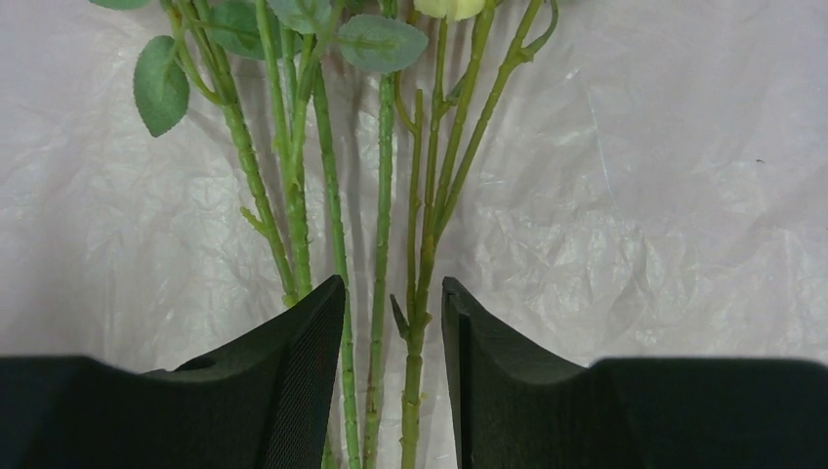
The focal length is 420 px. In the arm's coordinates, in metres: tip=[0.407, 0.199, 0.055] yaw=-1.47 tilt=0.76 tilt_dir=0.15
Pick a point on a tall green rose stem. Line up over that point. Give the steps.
Tall green rose stem: pixel (440, 204)
Going straight down, the gripper lands at: (399, 272)
Offset right in the image ≈ 0.017 m
Offset up in the image ≈ 0.028 m
Image right, in the arm's axes = (cos(yaw), sin(yaw)) = (cos(-1.47), sin(-1.47)) = (0.101, -0.995)
Image up, in the arm's axes = (-sin(yaw), cos(yaw)) = (0.995, 0.101)
Move = offset right × image right + offset up × image up = 0.017 × (0.101, -0.995) + 0.028 × (0.995, 0.101) = (0.030, -0.014) m
Goal = tip + move = (0.407, 0.199) + (0.030, -0.014) = (0.437, 0.185) m
Distance to move = √(0.030² + (-0.014)²) = 0.033 m
Lined up before the move (within 0.02 m)? 0.033 ≥ 0.02, so no
